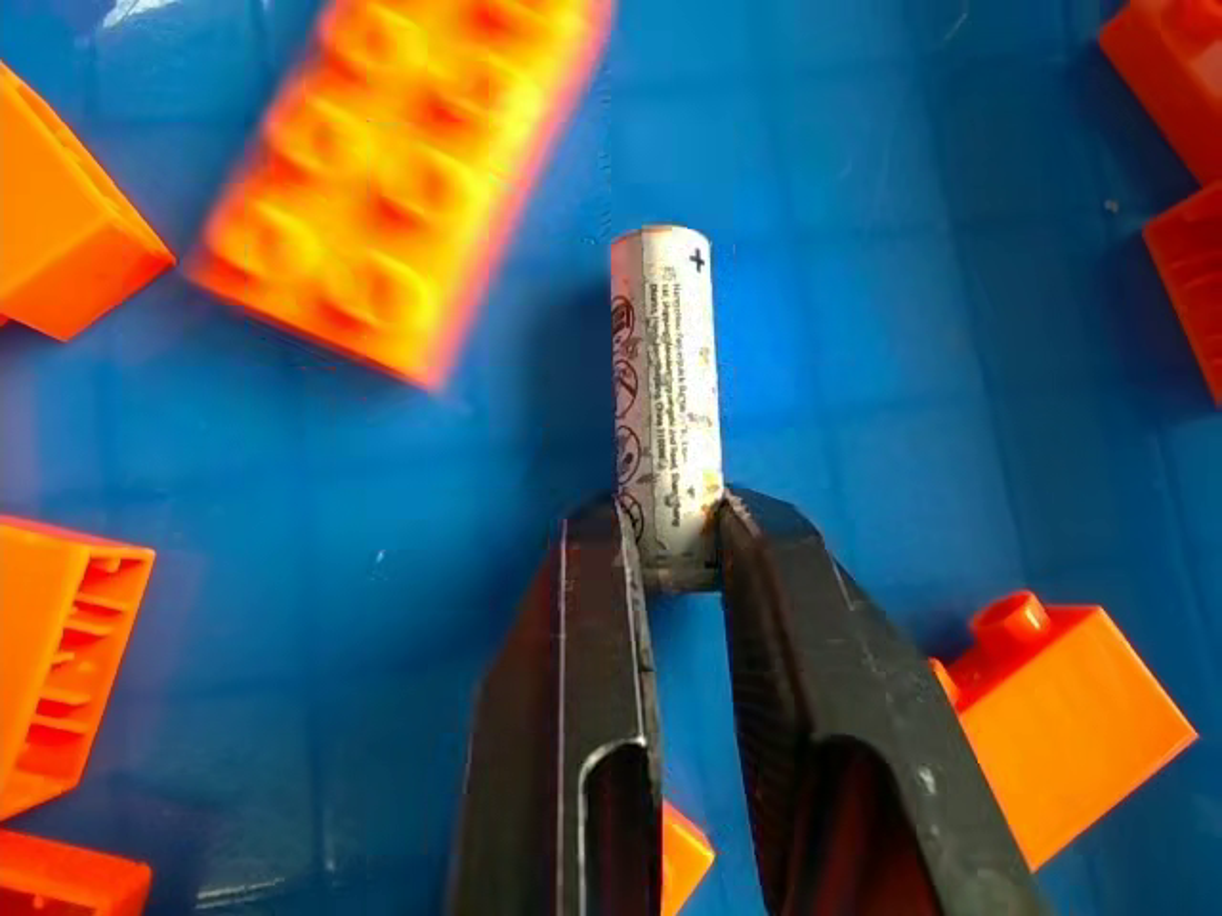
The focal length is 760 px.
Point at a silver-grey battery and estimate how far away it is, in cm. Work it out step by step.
Location: (665, 430)
Endpoints: (661, 225), (674, 589)
Size in the image = sqrt((674 - 661)**2 + (589 - 225)**2) = 364 px
Actual size ~ 4.6 cm
Distance from the camera = focal length * actual size / size in the image = 760 * 4.6 / 364 = 9.6 cm
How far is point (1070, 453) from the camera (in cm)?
11.4
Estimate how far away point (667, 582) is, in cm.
9.1
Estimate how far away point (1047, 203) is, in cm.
11.9
